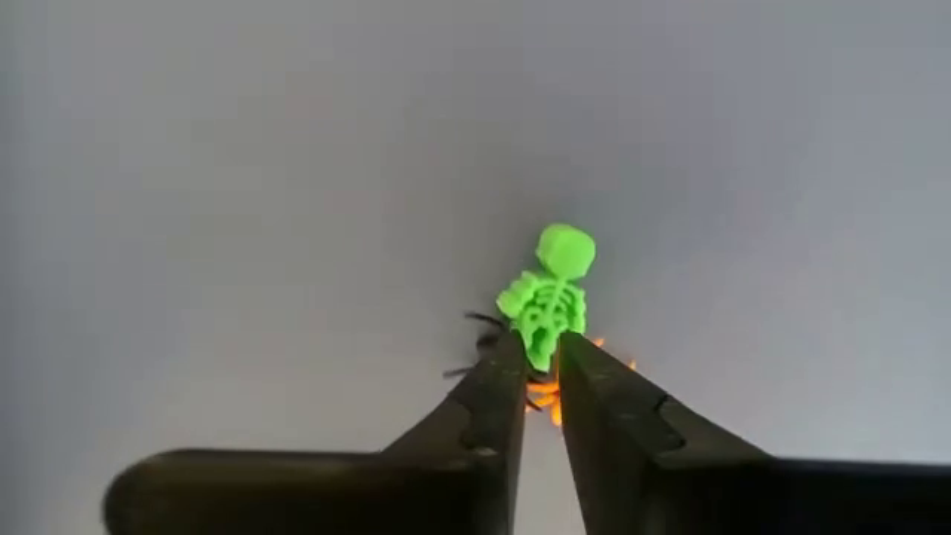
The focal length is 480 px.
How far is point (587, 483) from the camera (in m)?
0.079
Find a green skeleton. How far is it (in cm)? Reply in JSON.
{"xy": [550, 294], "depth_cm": 11.4}
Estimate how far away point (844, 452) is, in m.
0.143
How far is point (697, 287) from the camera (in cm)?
12.4
